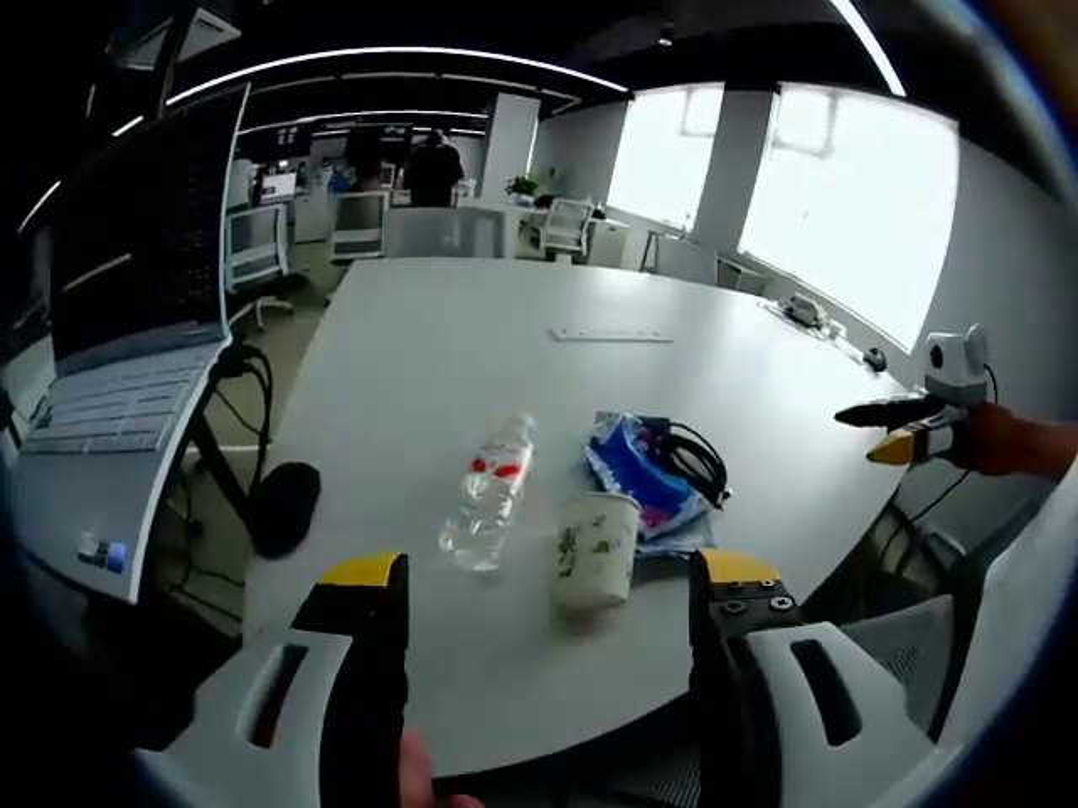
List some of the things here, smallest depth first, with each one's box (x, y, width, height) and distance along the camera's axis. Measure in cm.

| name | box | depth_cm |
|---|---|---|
| black computer mouse | [249, 463, 71, 98] | 23.7 |
| floral paper cup | [554, 493, 86, 118] | 24.5 |
| clear plastic bottle | [440, 412, 94, 159] | 29.0 |
| blue plastic package | [584, 412, 125, 132] | 37.2 |
| black coiled cable | [652, 421, 79, 86] | 42.6 |
| white power strip | [549, 327, 125, 16] | 67.6 |
| office chair | [384, 207, 121, 51] | 101.4 |
| office chair | [640, 231, 78, 55] | 165.5 |
| office chair | [330, 192, 61, 71] | 203.4 |
| office chair | [539, 199, 56, 64] | 326.6 |
| green potted plant | [505, 173, 34, 32] | 331.2 |

